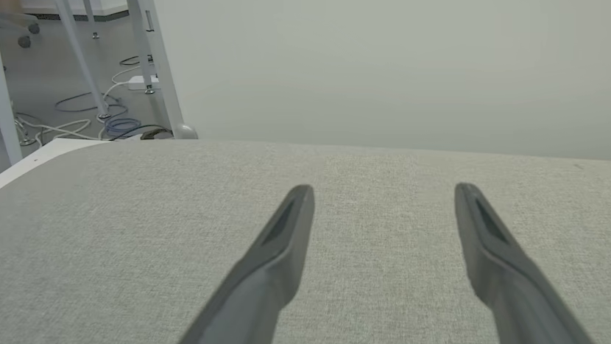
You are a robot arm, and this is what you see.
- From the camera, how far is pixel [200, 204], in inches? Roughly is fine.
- 13 in.
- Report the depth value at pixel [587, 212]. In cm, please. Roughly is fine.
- 29 cm.
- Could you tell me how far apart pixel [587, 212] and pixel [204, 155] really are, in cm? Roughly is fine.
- 40 cm.
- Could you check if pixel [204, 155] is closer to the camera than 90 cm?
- Yes.
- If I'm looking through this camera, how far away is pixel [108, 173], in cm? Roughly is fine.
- 41 cm.
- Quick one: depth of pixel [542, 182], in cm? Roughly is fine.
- 33 cm.
